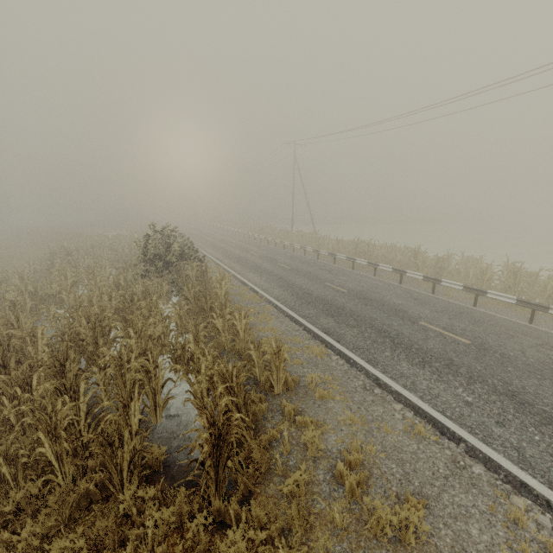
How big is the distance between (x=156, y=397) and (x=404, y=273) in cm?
1355

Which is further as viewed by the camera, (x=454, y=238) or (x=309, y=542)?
(x=454, y=238)

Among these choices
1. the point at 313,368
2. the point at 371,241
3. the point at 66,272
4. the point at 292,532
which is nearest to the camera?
the point at 292,532

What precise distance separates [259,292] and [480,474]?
10.8m

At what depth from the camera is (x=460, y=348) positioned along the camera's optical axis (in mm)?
8344

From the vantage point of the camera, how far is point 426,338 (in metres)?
9.01

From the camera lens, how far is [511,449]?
5.05 meters

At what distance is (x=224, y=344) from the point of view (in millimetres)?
8922

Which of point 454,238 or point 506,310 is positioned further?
point 454,238

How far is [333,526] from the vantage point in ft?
13.3

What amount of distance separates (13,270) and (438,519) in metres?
25.5

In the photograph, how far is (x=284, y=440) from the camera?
17.0ft

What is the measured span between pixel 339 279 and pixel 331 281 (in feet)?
2.12

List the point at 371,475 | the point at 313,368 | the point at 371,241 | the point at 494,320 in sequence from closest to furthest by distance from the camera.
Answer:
1. the point at 371,475
2. the point at 313,368
3. the point at 494,320
4. the point at 371,241

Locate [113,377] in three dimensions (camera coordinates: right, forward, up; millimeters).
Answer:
(-3785, 6426, -2339)

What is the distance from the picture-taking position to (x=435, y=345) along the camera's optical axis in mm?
8570

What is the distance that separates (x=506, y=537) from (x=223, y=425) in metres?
4.29

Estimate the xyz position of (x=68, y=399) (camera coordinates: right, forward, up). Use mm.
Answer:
(-3755, 4996, -2225)

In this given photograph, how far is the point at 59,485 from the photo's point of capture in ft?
15.0

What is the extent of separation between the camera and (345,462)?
4859 mm

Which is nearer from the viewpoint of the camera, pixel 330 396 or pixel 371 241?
pixel 330 396
